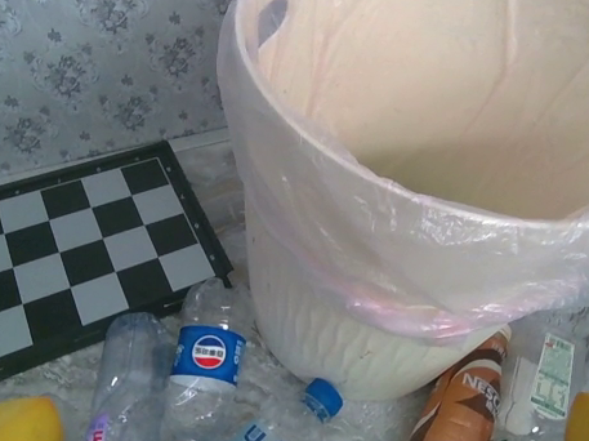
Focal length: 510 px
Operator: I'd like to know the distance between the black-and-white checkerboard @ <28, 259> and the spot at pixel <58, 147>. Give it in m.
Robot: 0.177 meters.
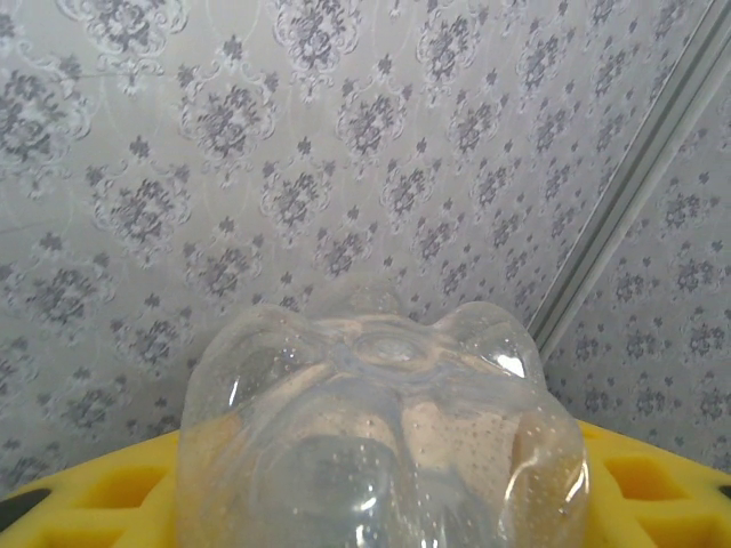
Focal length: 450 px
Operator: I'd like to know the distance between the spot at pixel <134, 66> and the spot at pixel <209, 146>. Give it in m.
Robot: 0.066 meters.
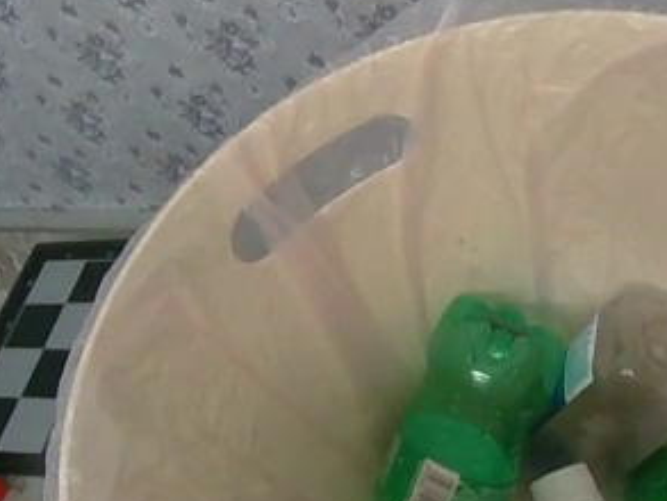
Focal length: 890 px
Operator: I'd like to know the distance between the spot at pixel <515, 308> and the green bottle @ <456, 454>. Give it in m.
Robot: 0.077 meters.
